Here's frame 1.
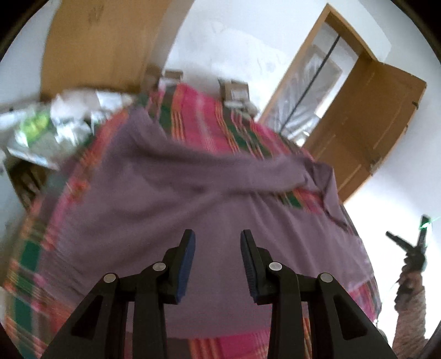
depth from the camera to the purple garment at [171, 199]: 20.1 cm
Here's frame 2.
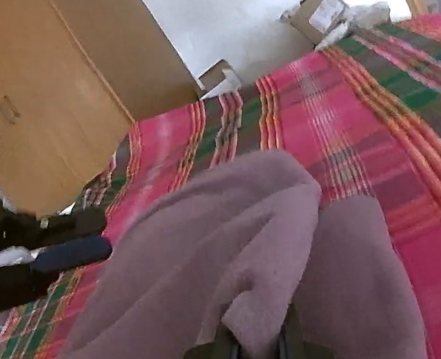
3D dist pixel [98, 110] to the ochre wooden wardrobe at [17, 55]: 36.8 cm
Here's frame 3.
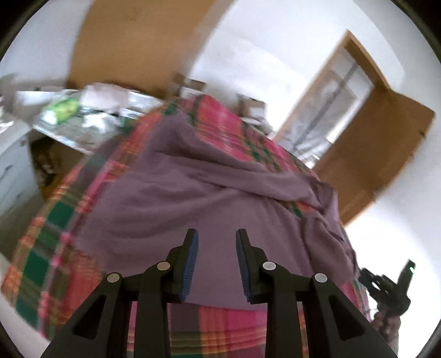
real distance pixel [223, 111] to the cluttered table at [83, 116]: 53.0 cm
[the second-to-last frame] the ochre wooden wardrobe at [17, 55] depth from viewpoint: 109.7 cm
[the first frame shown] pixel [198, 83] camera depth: 120.4 cm
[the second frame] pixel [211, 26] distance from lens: 149.1 cm
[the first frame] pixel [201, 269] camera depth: 16.9 cm
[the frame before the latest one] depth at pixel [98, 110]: 115.9 cm
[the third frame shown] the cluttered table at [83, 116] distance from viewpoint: 42.1 cm
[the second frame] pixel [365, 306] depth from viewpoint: 15.5 cm
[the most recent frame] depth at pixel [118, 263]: 14.3 cm
